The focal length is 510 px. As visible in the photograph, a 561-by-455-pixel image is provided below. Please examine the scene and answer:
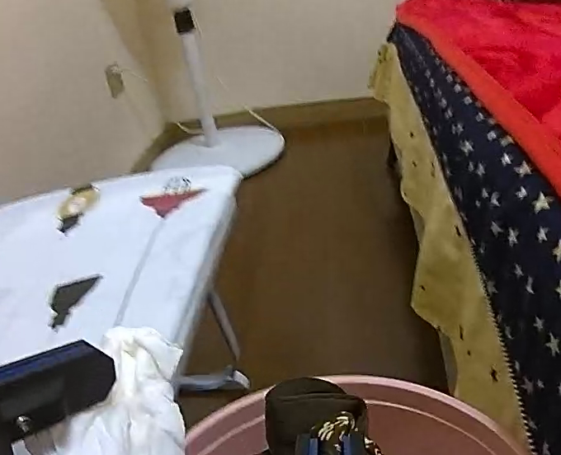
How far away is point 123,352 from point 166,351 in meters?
0.017

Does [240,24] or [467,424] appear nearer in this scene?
[467,424]

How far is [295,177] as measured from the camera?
134.0cm

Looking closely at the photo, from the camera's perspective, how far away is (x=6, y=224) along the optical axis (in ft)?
1.996

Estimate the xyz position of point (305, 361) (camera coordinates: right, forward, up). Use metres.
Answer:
(0.040, 0.801, -0.216)

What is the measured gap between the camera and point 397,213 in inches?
44.54

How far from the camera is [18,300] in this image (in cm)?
45.8

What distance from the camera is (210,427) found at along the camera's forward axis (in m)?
0.289

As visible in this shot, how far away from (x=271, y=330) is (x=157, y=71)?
1039mm

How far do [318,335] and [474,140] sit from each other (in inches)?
21.83

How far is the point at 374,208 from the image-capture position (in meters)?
1.167

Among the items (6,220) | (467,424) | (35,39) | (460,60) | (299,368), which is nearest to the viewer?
(467,424)

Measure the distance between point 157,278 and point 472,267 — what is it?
257 mm

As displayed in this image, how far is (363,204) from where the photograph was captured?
1.181 metres

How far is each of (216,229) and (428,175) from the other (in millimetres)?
253

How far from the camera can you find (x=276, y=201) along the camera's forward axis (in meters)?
1.245

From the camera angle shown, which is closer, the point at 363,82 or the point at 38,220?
the point at 38,220

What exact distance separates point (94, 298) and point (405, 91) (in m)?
0.564

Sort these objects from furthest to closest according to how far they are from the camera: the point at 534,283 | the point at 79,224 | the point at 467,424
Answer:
1. the point at 79,224
2. the point at 467,424
3. the point at 534,283

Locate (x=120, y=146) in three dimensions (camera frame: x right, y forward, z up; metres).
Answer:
(-0.433, 1.333, 0.233)

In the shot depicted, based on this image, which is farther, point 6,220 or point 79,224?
point 6,220

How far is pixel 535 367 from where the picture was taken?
23.5 cm

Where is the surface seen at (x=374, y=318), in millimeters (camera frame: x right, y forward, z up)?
(162, 860, -157)
